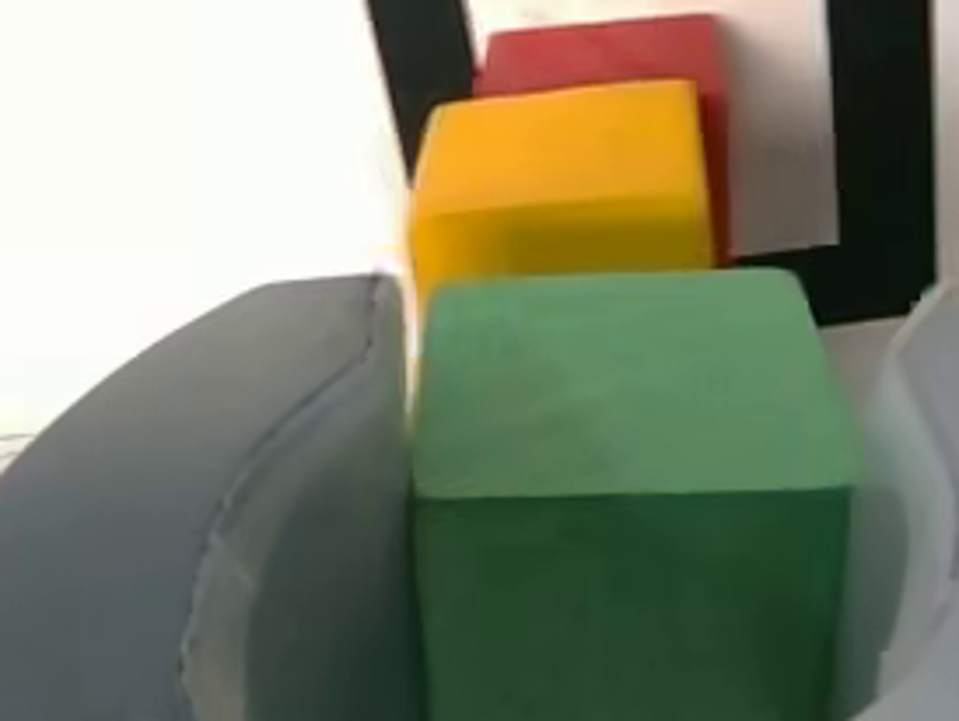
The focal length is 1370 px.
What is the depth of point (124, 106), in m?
0.264
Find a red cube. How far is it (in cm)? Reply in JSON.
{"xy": [652, 47], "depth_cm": 23.3}
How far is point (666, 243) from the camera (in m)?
0.177
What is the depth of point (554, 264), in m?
0.181
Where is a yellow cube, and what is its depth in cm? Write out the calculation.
Pixel: (544, 183)
Edges: (411, 203), (700, 171)
Span in pixels = sqrt((700 - 411)^2 + (203 - 171)^2) = 291 px
Real span: about 3.8 cm
Distance from the camera = focal length * real span / span in pixels = 1370 * 3.8 / 291 = 17.9 cm
